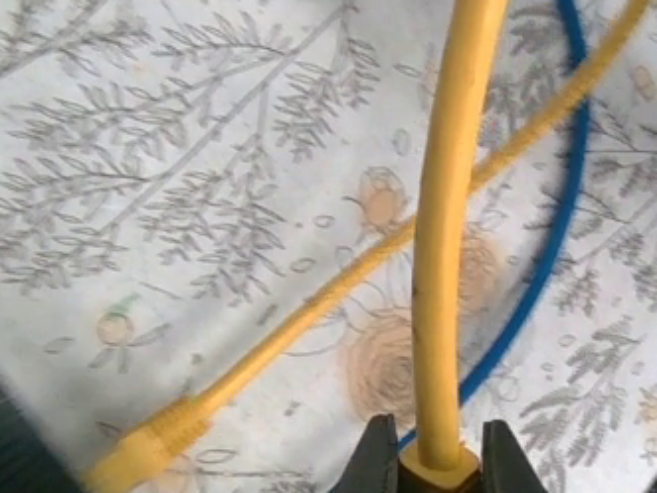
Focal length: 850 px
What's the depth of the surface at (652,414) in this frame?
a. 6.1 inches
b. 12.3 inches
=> b. 12.3 inches
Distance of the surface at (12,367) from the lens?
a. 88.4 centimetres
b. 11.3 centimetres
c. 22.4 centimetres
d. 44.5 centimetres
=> c. 22.4 centimetres
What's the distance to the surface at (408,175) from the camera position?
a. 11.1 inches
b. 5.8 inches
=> a. 11.1 inches
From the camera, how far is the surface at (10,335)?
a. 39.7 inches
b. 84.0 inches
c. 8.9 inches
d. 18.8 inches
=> c. 8.9 inches
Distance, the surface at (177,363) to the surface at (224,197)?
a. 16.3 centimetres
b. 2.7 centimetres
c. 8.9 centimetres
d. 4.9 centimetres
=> d. 4.9 centimetres
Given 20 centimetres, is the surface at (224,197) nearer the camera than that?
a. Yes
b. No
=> b. No
